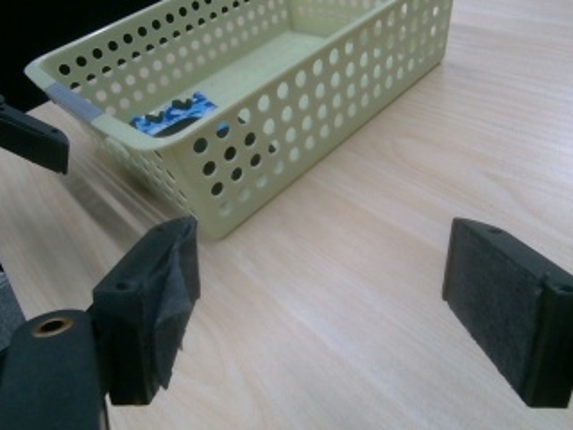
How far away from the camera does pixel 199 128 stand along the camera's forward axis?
0.19m

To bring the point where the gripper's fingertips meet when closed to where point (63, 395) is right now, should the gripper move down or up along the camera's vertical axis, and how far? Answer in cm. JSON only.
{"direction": "down", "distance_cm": 1.6}

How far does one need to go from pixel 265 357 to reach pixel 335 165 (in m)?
0.14

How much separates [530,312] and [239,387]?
0.472 ft

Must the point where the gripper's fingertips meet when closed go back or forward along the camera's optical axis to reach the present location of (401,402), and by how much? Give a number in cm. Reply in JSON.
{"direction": "forward", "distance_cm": 5.2}

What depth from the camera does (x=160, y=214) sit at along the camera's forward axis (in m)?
0.28

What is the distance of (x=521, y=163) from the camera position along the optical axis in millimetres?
246

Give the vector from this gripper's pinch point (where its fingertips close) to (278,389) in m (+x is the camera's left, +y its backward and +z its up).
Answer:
(0.012, -0.066, -0.074)

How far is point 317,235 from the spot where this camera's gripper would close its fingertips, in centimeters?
12.4

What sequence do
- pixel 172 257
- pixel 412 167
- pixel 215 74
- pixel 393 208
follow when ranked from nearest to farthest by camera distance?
pixel 172 257, pixel 393 208, pixel 412 167, pixel 215 74

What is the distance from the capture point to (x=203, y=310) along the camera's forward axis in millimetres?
214

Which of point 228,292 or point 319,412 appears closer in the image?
point 319,412

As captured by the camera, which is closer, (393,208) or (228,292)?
(228,292)

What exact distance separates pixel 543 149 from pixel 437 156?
65 mm

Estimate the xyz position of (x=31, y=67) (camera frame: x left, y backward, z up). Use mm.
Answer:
(197, -297, 114)

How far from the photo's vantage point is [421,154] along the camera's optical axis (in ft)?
0.88

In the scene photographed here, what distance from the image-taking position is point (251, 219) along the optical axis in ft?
0.84

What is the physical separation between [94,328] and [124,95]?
0.34m

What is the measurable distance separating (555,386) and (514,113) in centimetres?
26.1

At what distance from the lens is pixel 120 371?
2.69 inches

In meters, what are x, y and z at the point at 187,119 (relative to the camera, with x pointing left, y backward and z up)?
(0.077, -0.303, 0.075)

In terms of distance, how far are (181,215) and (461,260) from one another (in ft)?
0.69

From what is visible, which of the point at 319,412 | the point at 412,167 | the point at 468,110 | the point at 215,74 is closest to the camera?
the point at 319,412

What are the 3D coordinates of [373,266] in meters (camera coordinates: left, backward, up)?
(-0.048, -0.214, -0.028)

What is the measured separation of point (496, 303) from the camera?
0.269 feet

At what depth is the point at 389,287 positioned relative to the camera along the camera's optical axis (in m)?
0.20

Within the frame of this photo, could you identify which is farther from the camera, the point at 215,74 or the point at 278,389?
the point at 215,74
